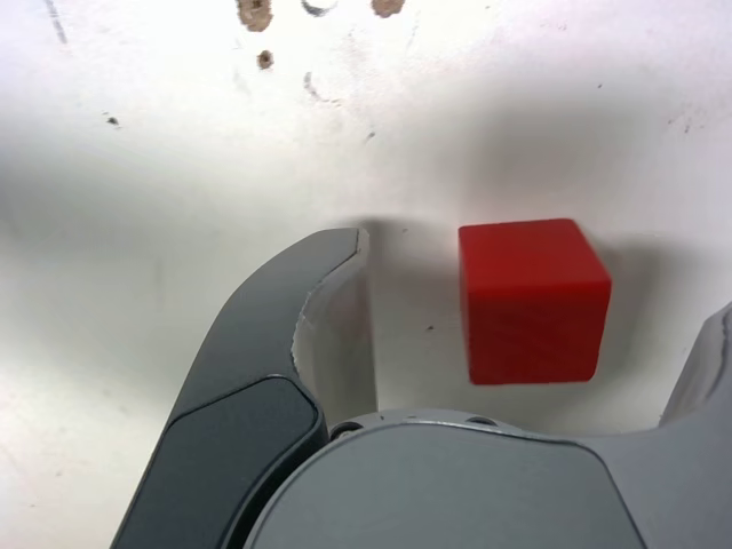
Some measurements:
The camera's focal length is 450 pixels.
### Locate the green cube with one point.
I can't spot any green cube.

### Less than 20 cm between the lens and the red cube? True or false?
True.

